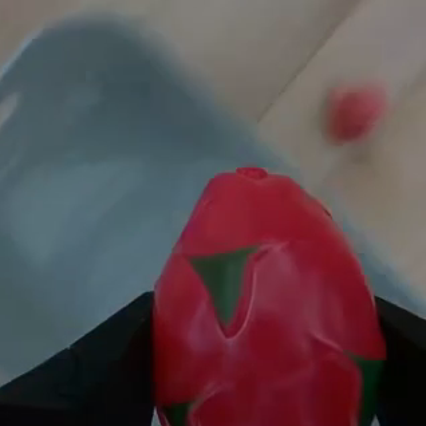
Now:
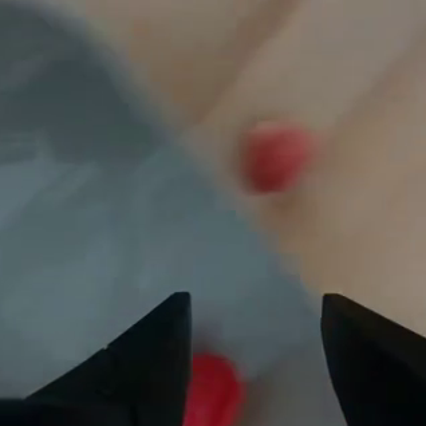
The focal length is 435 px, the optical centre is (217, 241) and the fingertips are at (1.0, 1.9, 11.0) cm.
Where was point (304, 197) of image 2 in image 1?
[377, 150]
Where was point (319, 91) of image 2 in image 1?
[390, 60]
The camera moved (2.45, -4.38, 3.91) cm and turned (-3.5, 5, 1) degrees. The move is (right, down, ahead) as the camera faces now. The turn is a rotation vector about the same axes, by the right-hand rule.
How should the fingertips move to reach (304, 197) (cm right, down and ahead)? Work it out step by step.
In image 1: (377, 150)
Lens distortion: small
Without the rotation = (377, 150) rotated by (3.5, -5, -1) degrees = (335, 122)
Parallax in y = 122 - 197 = -75 px
Pixels from centre = 122 - 241 = -119 px
Depth = (focal length · move down - pixels from centre · move ahead) / parallax = (435 · (-4.38) - (-119) · 3.91) / (-75) = (-1905.3 - (-465.29)) / (-75) = -1440.01 / (-75) = 19.2 cm
Right of the camera = (x - centre x) · depth / focal length = (304 - 217) · 19.2 / 435 = 3.8 cm
Down from the camera = (y - centre y) · depth / focal length = (197 - 241) · 19.2 / 435 = -1.9 cm
Offset = (right, down, depth) - fingertips = (3.8, -1.9, 19.2) - (1.0, 1.9, 11.0) = (2.8, -3.8, 8.2) cm
Would the fingertips close on that exact spot? no
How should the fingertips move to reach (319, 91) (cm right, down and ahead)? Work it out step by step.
In image 1: (390, 60)
Lens distortion: small
Without the rotation = (390, 60) rotated by (3.5, -5, -1) degrees = (348, 31)
Parallax in y = 31 - 91 = -60 px
Pixels from centre = 31 - 241 = -210 px
Depth = (focal length · move down - pixels from centre · move ahead) / parallax = (435 · (-4.38) - (-210) · 3.91) / (-60) = (-1905.3 - (-821.1)) / (-60) = -1084.2 / (-60) = 18.1 cm
Right of the camera = (x - centre x) · depth / focal length = (319 - 217) · 18.1 / 435 = 4.2 cm
Down from the camera = (y - centre y) · depth / focal length = (91 - 241) · 18.1 / 435 = -6.2 cm
Offset = (right, down, depth) - fingertips = (4.2, -6.2, 18.1) - (1.0, 1.9, 11.0) = (3.2, -8.1, 7.1) cm
Would the fingertips close on that exact spot? no
